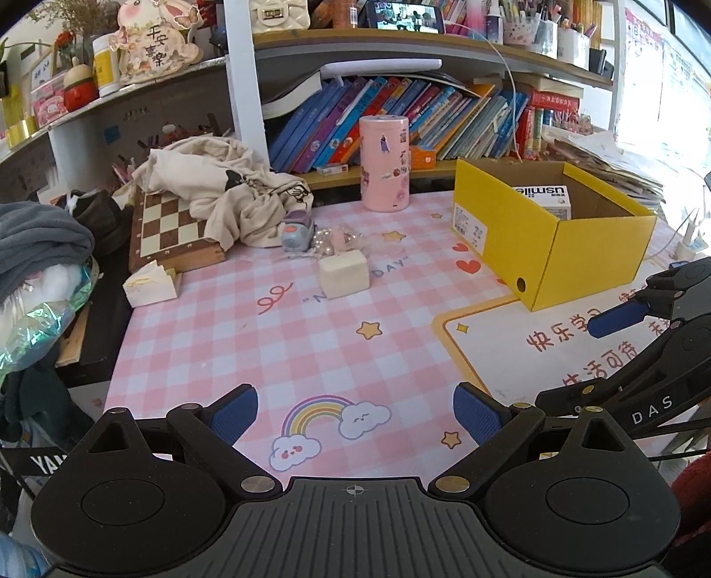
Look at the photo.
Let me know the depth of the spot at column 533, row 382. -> 11 in
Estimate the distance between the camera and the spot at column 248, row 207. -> 18 in
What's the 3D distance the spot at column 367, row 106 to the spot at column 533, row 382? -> 23 in
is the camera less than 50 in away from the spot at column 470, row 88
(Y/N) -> Y
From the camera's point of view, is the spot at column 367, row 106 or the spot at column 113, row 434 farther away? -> the spot at column 367, row 106
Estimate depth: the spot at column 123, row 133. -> 24 in
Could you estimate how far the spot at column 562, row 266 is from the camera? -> 12 in
